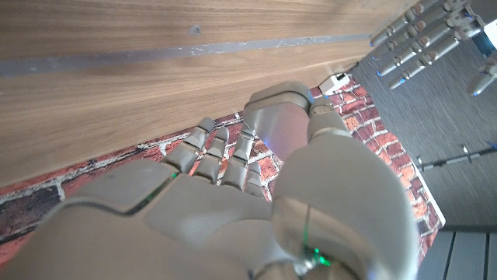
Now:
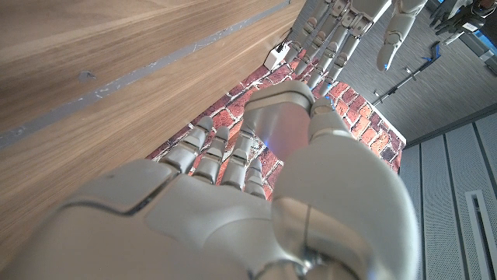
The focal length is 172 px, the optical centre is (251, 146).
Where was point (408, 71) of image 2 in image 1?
[465, 151]
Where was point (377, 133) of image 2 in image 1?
[415, 200]
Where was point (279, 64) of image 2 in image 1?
[334, 92]
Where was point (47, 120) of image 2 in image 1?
[149, 56]
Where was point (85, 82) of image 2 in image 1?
[190, 35]
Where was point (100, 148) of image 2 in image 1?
[167, 100]
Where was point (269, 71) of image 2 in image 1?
[322, 94]
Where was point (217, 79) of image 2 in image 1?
[277, 82]
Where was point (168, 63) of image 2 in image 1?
[253, 48]
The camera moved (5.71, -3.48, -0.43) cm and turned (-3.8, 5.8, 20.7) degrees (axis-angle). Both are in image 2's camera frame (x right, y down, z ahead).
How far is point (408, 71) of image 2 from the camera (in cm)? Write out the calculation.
Match in image 1: (465, 151)
Lens distortion: small, but non-square pixels can throw off triangulation
Depth ≈ 156.7 cm
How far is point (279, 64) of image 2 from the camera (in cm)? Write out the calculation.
Match in image 1: (334, 92)
Lens distortion: small, but non-square pixels can throw off triangulation
Depth ≈ 88.2 cm
